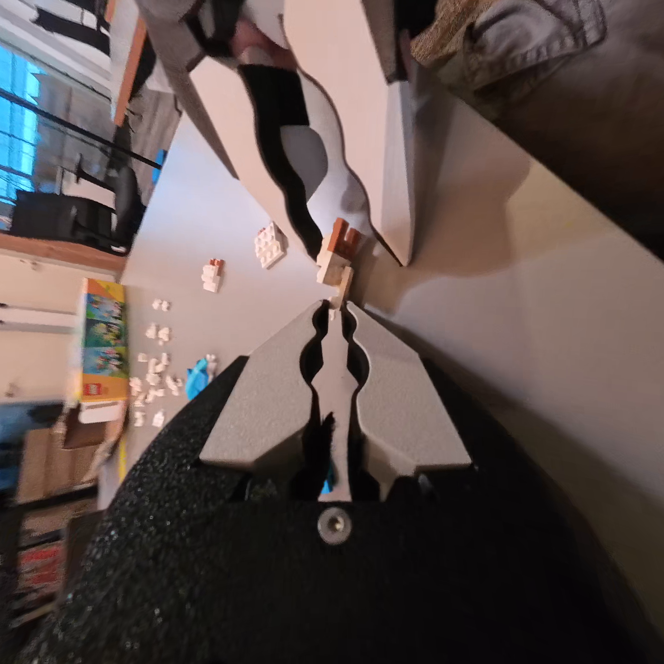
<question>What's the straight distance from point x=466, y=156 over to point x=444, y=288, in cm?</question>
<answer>Roughly 5.6cm</answer>
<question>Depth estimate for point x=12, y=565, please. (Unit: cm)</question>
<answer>Roughly 107.1cm</answer>
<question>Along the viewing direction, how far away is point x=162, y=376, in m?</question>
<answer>Roughly 0.352m</answer>
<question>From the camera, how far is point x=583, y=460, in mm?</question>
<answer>Roughly 84mm</answer>
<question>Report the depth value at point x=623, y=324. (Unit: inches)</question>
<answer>Roughly 3.2in</answer>
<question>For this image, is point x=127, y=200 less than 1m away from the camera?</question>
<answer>No</answer>
